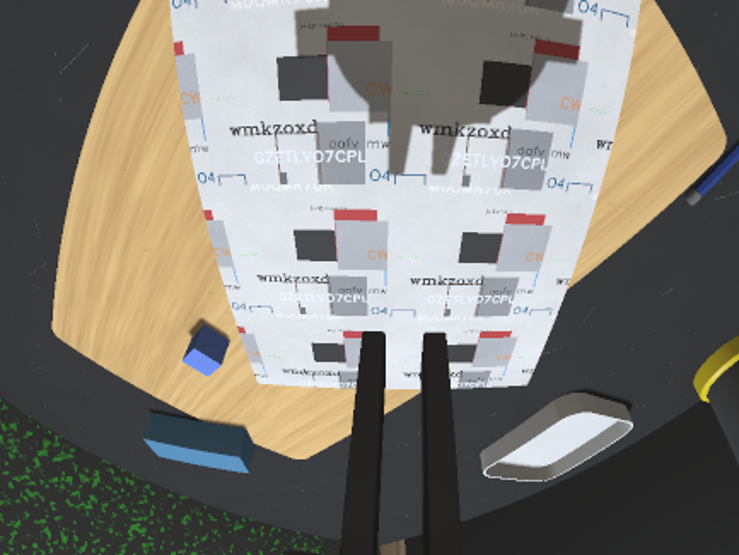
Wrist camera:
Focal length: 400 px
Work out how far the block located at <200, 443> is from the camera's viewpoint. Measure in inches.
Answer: 13.0 inches
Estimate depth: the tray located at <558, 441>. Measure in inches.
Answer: 13.9 inches
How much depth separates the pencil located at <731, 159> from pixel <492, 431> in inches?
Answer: 7.3 inches
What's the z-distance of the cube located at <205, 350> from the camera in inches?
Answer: 9.7 inches
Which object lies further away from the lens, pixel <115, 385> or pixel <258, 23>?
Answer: Pixel <115, 385>
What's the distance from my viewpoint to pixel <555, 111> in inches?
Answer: 6.2 inches
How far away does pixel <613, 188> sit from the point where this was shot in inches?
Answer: 7.1 inches
